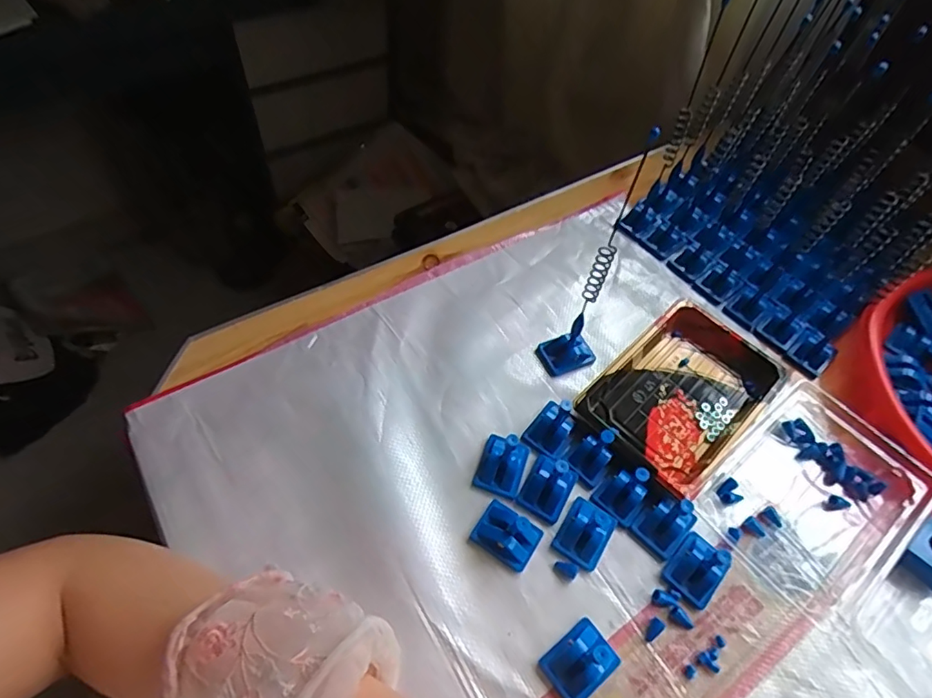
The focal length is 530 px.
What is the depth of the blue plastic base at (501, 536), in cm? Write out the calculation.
Opposite edges: (479, 518), (533, 553)
Physical span ≈ 4.5 cm
Span in pixels = √((533 − 479)² + (553 − 518)²) = 64 px
Depth = focal length × physical span / span in pixels = 530 × 4.5 / 64 = 37.3 cm
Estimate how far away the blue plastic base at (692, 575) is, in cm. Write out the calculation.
Opposite edges: (725, 550), (691, 605)
Physical span ≈ 4.5 cm
Span in pixels = √((725 − 691)² + (605 − 550)²) = 65 px
Depth = focal length × physical span / span in pixels = 530 × 4.5 / 65 = 36.7 cm
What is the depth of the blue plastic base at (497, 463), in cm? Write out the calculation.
Opposite edges: (513, 434), (492, 493)
Physical span ≈ 4.7 cm
Span in pixels = √((513 − 492)² + (493 − 434)²) = 63 px
Depth = focal length × physical span / span in pixels = 530 × 4.7 / 63 = 39.5 cm
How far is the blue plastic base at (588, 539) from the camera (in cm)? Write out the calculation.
Opposite edges: (598, 507), (570, 561)
Physical span ≈ 4.4 cm
Span in pixels = √((598 − 570)² + (561 − 507)²) = 61 px
Depth = focal length × physical span / span in pixels = 530 × 4.4 / 61 = 38.2 cm
